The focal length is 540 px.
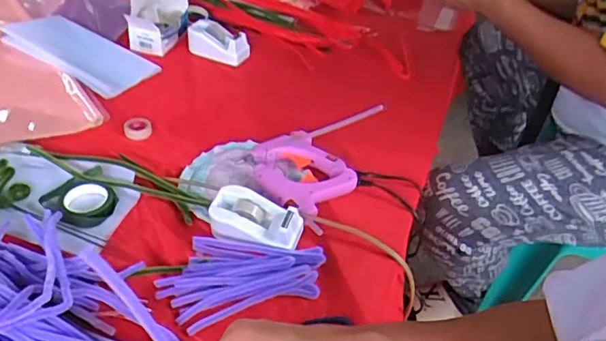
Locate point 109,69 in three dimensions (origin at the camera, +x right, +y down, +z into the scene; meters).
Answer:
(-0.317, -0.165, 0.880)

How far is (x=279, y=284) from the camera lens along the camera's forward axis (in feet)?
1.83

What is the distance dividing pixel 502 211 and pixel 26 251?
587mm

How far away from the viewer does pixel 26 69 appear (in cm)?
86.7

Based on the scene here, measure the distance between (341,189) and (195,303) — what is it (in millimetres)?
237

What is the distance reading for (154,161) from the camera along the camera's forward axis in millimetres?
715

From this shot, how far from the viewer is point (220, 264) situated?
0.57m

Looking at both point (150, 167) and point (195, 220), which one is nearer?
point (195, 220)

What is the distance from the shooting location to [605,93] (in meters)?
0.69

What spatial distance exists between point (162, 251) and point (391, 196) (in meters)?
0.29

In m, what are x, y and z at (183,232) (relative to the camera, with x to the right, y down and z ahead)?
(-0.140, 0.072, 0.629)

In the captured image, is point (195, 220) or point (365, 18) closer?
point (195, 220)

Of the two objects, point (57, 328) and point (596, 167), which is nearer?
point (57, 328)

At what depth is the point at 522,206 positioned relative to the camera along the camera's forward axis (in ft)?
2.41

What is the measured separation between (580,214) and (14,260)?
2.311 feet

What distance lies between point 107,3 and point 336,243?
0.86 metres

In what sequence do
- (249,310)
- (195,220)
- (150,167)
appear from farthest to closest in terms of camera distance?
1. (150,167)
2. (195,220)
3. (249,310)

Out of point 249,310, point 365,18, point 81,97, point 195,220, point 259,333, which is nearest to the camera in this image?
point 259,333

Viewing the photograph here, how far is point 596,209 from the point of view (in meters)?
0.74

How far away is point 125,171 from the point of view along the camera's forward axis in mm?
667

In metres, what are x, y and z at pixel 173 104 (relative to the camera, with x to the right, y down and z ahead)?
(-0.215, -0.109, 0.890)

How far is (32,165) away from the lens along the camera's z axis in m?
0.68

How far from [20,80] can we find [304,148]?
1.565ft
